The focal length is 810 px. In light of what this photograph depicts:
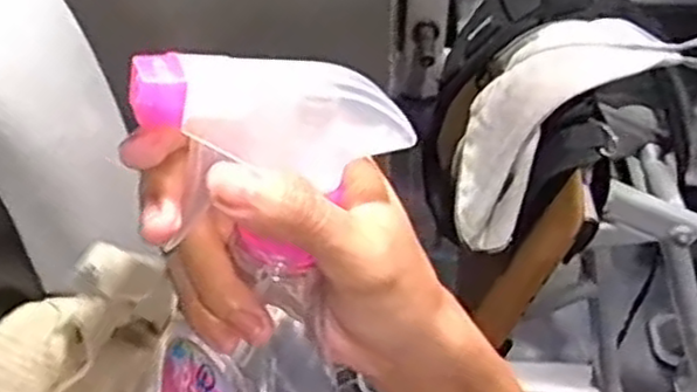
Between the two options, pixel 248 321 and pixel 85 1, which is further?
pixel 85 1

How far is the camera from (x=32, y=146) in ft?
0.88

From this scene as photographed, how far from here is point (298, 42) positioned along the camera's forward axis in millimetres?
2014

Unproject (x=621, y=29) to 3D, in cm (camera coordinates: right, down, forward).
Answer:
(31.5, -19.1, 94.5)

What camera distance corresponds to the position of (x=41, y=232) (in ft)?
0.93

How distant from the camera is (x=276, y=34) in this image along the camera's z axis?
1.99 meters

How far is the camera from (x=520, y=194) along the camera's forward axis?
3.115ft

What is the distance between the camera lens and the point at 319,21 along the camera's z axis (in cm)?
200.1

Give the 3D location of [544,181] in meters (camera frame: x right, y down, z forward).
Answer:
(0.222, -0.016, 0.925)

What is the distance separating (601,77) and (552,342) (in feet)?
3.29

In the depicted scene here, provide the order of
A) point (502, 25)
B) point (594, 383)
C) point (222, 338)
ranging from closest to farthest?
point (222, 338) → point (502, 25) → point (594, 383)

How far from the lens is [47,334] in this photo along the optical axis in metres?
0.28

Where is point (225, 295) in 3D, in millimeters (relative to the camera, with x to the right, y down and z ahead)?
(-39, 32, 259)

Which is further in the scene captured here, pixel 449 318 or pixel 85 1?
pixel 85 1

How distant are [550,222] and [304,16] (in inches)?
45.69

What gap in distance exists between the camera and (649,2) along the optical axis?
2683mm

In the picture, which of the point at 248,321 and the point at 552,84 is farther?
the point at 552,84

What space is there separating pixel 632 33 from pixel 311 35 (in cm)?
117.4

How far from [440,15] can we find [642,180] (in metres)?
1.04

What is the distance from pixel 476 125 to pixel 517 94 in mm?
63

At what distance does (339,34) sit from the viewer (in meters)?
2.06

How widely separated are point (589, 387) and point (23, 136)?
56.12 inches

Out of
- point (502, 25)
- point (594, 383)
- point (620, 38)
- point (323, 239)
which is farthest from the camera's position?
point (594, 383)
